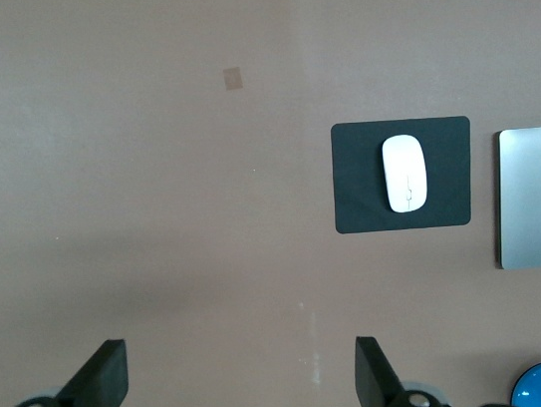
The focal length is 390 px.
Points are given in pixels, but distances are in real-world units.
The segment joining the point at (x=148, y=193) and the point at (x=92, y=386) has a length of 45.3 cm.
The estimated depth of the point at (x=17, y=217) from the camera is 54.8 cm.
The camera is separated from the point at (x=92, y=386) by 12.1 cm.
